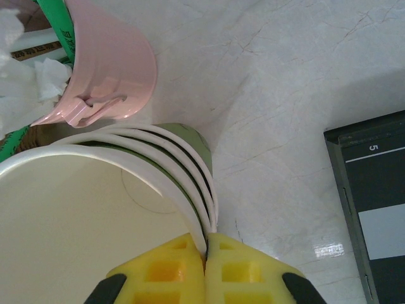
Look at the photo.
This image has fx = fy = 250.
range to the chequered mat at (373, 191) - 18.1 centimeters
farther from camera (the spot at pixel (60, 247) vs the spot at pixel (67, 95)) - the spot at pixel (67, 95)
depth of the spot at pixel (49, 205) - 10.9 centimeters
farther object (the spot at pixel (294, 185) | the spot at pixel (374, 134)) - the spot at pixel (294, 185)
